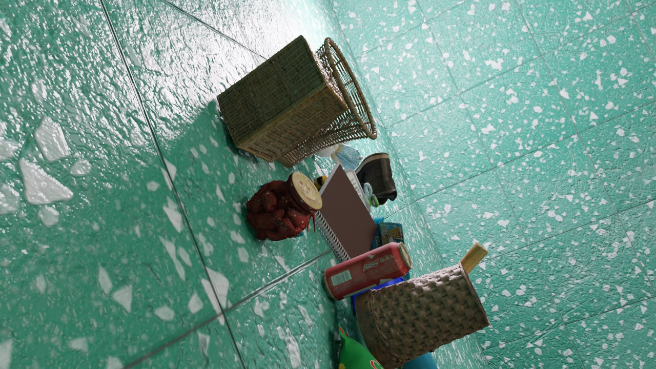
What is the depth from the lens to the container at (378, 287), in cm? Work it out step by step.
Opposite edges: (352, 311), (401, 277)
True size across the line of sight ≈ 13.0 cm
Apparent size = √((401 - 352)² + (311 - 277)²) = 60 px
Focal length ≈ 470 px
Distance from the camera = focal length × true size / apparent size = 470 × 13.0 / 60 = 101.8 cm
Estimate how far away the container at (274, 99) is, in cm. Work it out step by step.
Opposite edges: (231, 138), (323, 73)
True size across the line of sight ≈ 19.5 cm
Apparent size = √((323 - 231)² + (138 - 73)²) = 113 px
Distance from the camera = focal length × true size / apparent size = 470 × 19.5 / 113 = 81.1 cm
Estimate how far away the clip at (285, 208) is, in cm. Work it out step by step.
Opposite edges: (264, 183), (303, 234)
True size across the line of sight ≈ 11.7 cm
Apparent size = √((303 - 264)² + (234 - 183)²) = 64 px
Distance from the camera = focal length × true size / apparent size = 470 × 11.7 / 64 = 85.9 cm
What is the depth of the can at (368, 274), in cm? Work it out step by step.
Opposite edges: (325, 287), (409, 253)
True size across the line of sight ≈ 17.5 cm
Apparent size = √((409 - 325)² + (287 - 253)²) = 91 px
Distance from the camera = focal length × true size / apparent size = 470 × 17.5 / 91 = 90.4 cm
